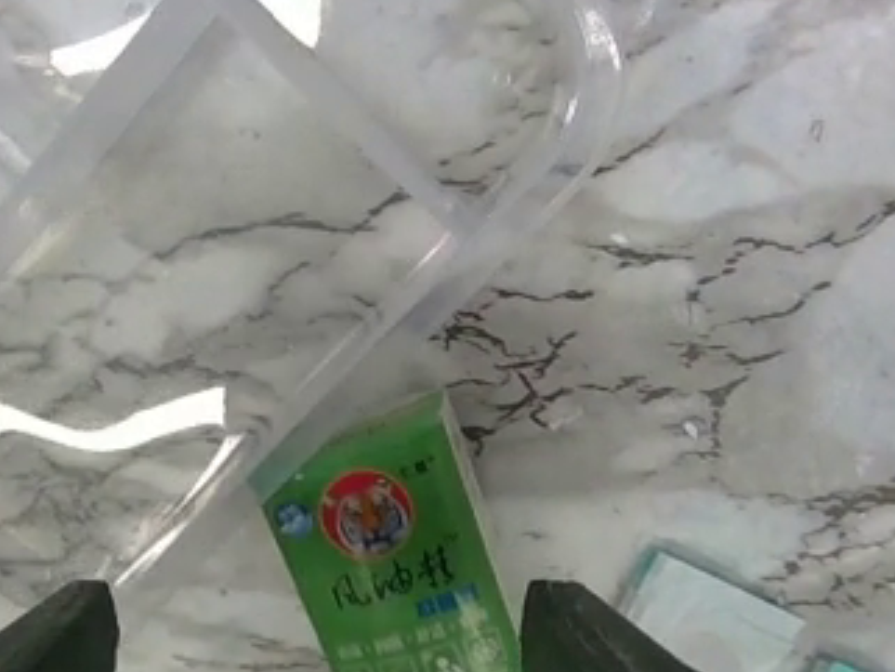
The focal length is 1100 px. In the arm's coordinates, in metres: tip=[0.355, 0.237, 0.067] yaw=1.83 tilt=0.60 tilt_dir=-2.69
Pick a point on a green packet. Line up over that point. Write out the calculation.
Green packet: pixel (377, 517)
Spot straight below the gripper: (346, 523)
Error right in the image ≈ 0.006 m
Error up in the image ≈ 0.002 m
Image right, in the arm's axes = (cos(yaw), sin(yaw)) = (cos(1.83), sin(1.83)) = (-0.256, 0.967)
Image up, in the arm's axes = (-sin(yaw), cos(yaw)) = (-0.967, -0.256)
Move = error right * image right + error up * image up = 0.006 * (-0.256, 0.967) + 0.002 * (-0.967, -0.256) = (-0.003, 0.005) m
Target = tip + move = (0.355, 0.237) + (-0.003, 0.005) = (0.352, 0.242) m
Distance to move = sqrt((-0.003)^2 + 0.005^2) = 0.006 m
Lined up already (within 0.02 m)? 0.006 < 0.02, so yes
